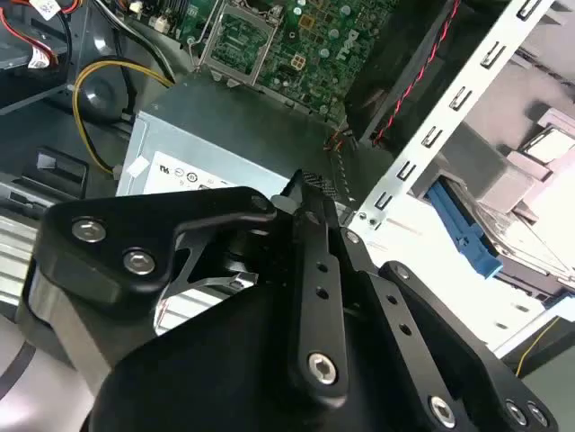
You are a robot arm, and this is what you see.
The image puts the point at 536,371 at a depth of 178.9 centimetres.
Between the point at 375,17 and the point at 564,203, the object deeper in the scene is the point at 564,203.
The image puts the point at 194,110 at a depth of 23.2 centimetres.
